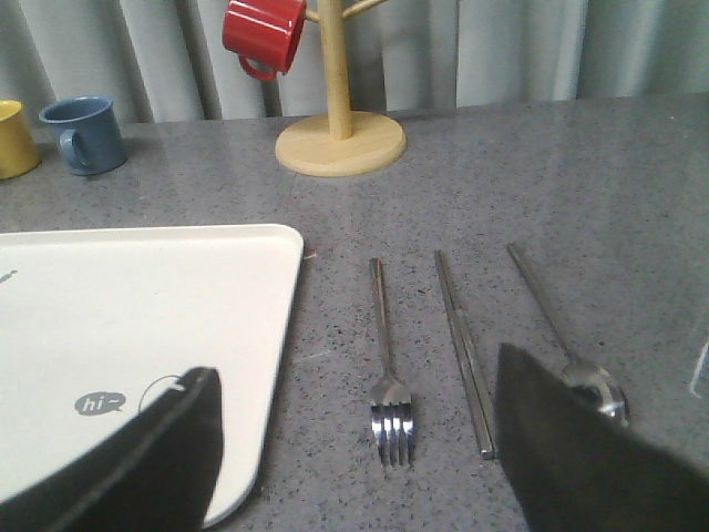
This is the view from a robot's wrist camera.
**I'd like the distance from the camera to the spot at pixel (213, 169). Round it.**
60 centimeters

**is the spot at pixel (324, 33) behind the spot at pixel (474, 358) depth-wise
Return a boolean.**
True

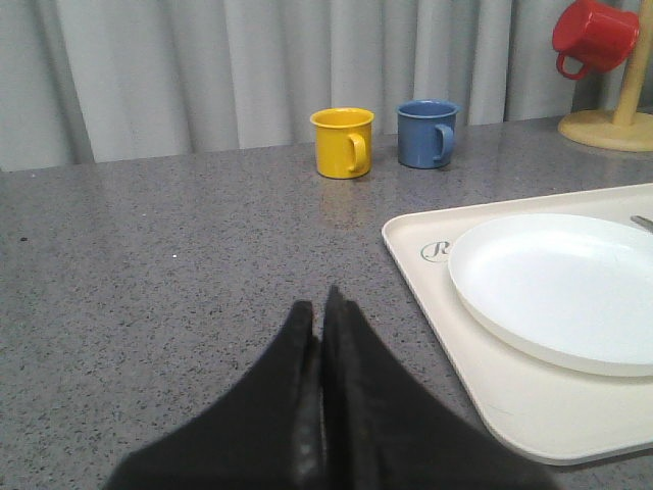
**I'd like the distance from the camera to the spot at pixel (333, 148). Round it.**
59 centimeters

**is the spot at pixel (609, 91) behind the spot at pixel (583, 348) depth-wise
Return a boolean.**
True

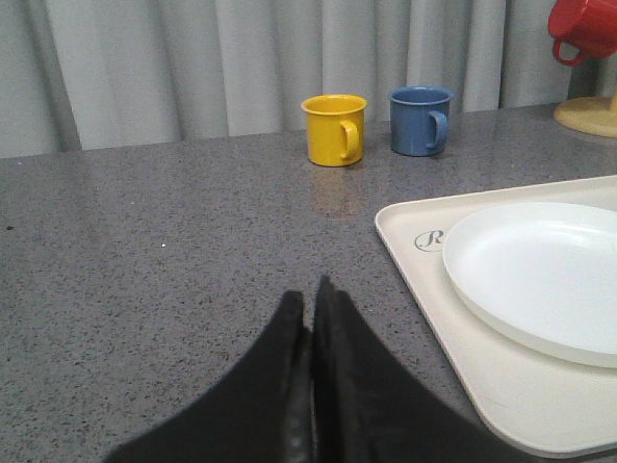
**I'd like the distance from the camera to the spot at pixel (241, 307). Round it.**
38 centimeters

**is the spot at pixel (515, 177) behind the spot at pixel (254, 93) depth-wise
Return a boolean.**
False

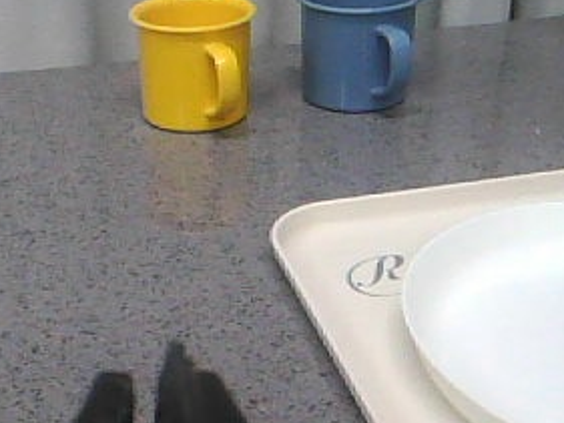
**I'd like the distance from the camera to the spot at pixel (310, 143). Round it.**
59 centimeters

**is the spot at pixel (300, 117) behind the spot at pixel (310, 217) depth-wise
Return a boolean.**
True

